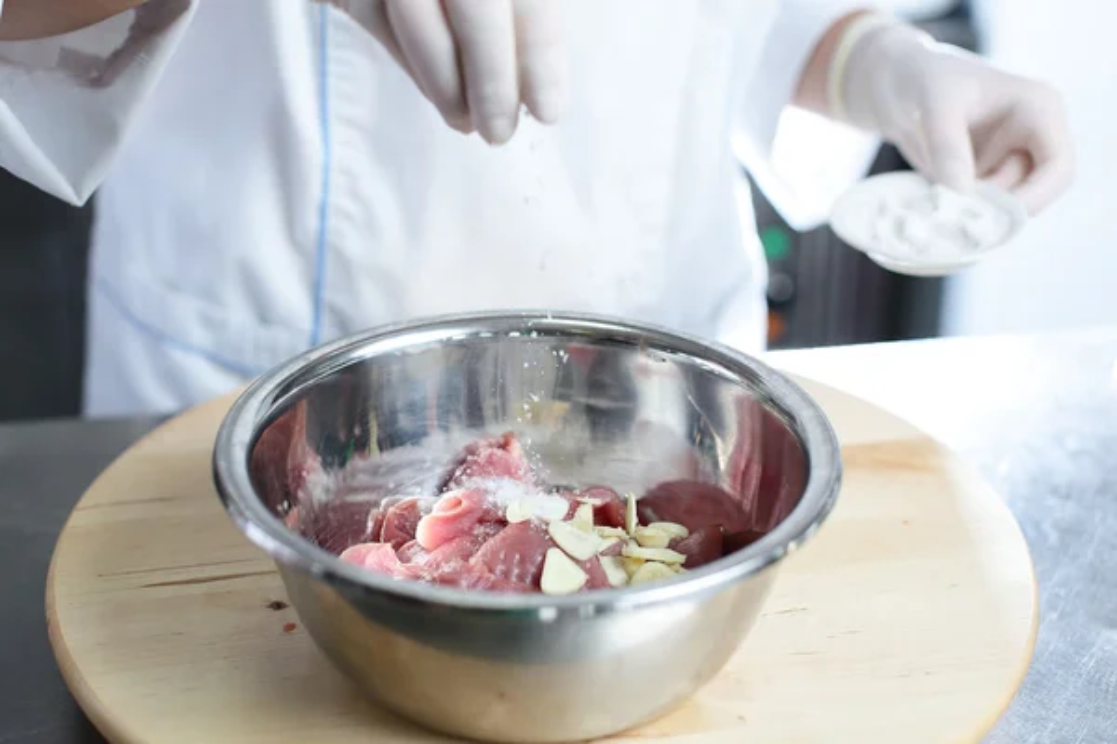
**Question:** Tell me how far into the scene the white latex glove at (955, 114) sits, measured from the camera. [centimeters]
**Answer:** 99.3 centimeters.

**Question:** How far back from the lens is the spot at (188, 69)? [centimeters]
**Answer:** 95.5 centimeters.

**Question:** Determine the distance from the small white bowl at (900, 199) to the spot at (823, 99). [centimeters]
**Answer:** 14.4 centimeters.

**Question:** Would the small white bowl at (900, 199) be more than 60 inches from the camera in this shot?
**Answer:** No.

